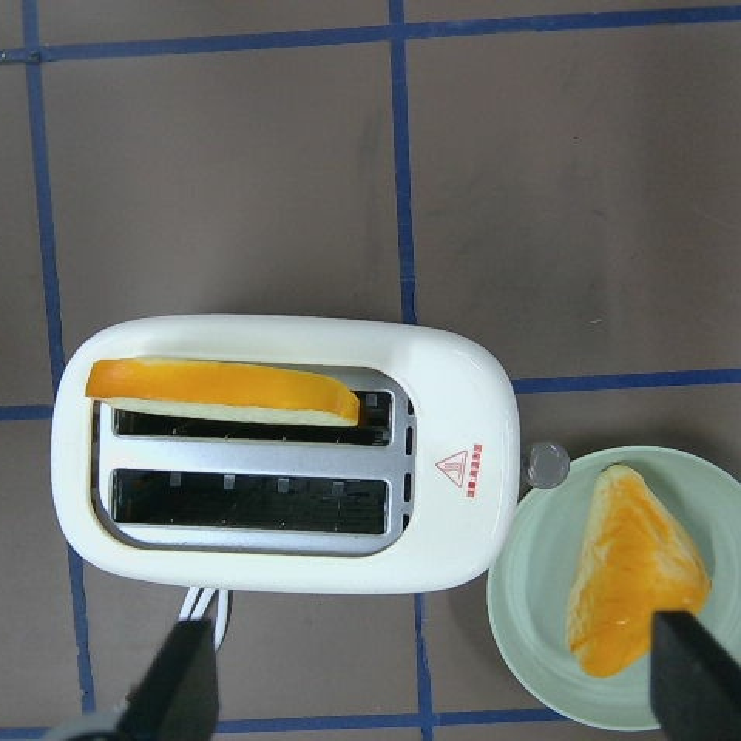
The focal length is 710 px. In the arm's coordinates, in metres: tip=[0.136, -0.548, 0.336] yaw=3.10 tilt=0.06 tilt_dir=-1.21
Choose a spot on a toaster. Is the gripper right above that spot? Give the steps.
Toaster: at (457, 402)
Spot straight below the gripper: (411, 481)
Error right in the image ≈ 0.021 m
Error up in the image ≈ 0.037 m
Image right, in the arm's axes = (cos(yaw), sin(yaw)) = (cos(3.10), sin(3.10)) = (-0.999, 0.042)
Image up, in the arm's axes = (-sin(yaw), cos(yaw)) = (-0.042, -0.999)
Move = error right × image right + error up × image up = 0.021 × (-0.999, 0.042) + 0.037 × (-0.042, -0.999) = (-0.023, -0.036) m
Goal = tip + move = (0.136, -0.548) + (-0.023, -0.036) = (0.113, -0.584) m
Distance to move = √((-0.023)² + (-0.036)²) = 0.043 m
Lined up (within 0.02 m)? 0.043 ≥ 0.02, so no
